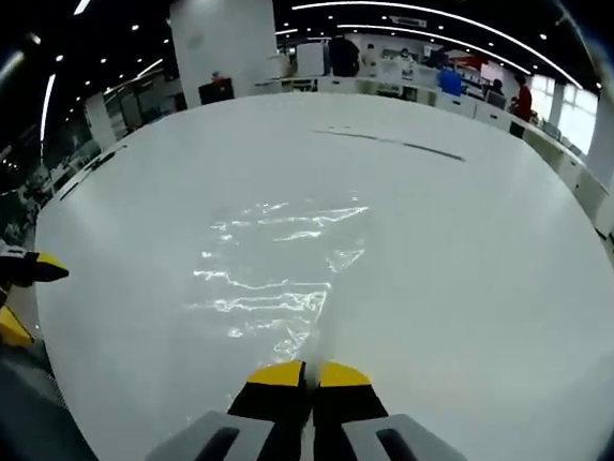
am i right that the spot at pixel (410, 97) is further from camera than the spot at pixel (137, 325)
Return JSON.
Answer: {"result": true}
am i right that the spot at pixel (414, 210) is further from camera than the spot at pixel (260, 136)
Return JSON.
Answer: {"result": false}
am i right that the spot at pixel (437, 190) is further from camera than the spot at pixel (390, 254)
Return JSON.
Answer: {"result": true}
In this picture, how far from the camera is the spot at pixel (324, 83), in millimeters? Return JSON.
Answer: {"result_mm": 1820}
